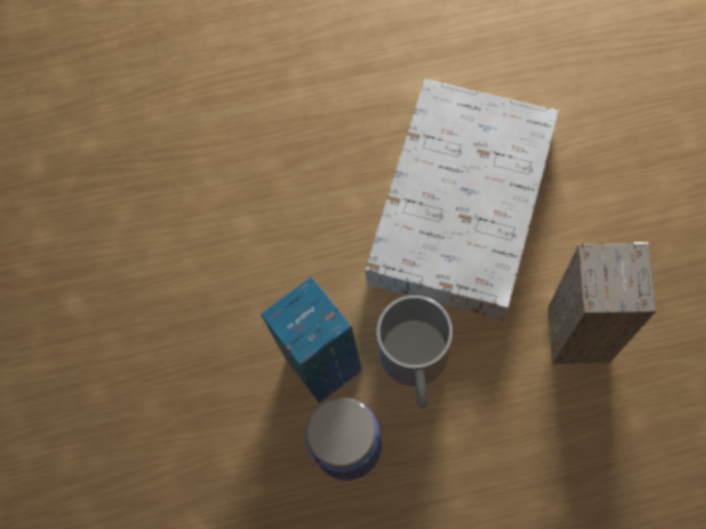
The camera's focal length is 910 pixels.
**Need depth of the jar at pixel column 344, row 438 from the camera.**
96.0 cm

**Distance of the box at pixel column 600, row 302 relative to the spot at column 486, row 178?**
28.0 cm

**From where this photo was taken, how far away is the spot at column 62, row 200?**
119.5 cm

